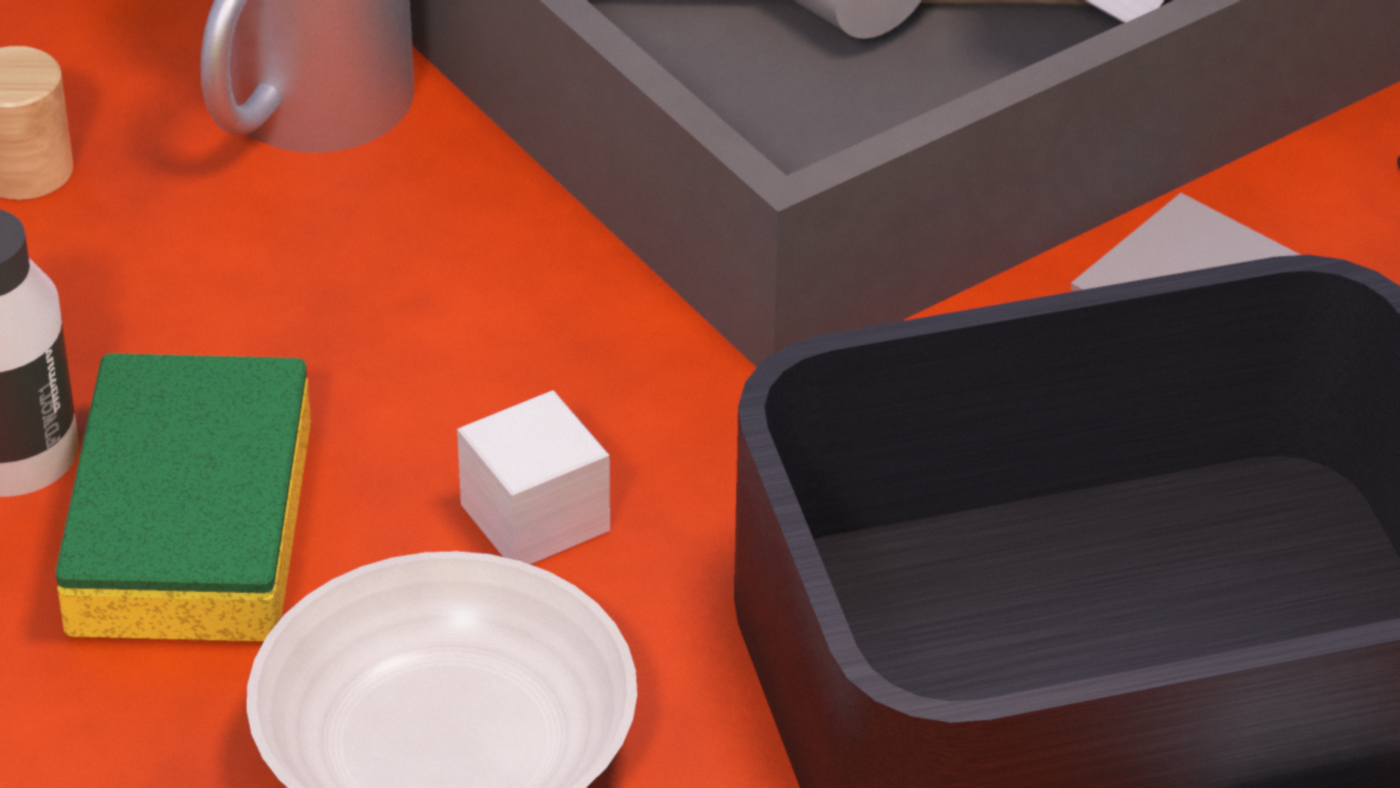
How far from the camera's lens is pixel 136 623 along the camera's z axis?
3.850 feet

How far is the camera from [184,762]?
3.749ft

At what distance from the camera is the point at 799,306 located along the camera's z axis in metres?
1.25

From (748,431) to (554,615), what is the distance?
0.09 metres

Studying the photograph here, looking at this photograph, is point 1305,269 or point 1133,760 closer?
point 1133,760

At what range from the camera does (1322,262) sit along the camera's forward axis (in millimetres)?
1190

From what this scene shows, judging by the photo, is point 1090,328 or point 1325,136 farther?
point 1325,136

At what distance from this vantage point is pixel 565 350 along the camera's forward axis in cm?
128.1

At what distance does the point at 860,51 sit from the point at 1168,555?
27.8cm

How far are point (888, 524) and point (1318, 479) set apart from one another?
14.3cm

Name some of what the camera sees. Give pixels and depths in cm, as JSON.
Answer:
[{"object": "bowl", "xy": [442, 679], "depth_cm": 116.3}, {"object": "cube", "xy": [534, 479], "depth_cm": 118.4}]

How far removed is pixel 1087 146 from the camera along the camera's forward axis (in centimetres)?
130.0

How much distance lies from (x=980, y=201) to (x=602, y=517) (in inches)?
7.05

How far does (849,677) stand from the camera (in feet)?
3.47

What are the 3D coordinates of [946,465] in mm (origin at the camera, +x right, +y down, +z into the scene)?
(79, 23, 1205)

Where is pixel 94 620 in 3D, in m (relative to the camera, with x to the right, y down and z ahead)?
(-0.188, 0.070, 1.173)

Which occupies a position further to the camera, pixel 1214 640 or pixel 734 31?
pixel 734 31

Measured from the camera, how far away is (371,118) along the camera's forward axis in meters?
1.36
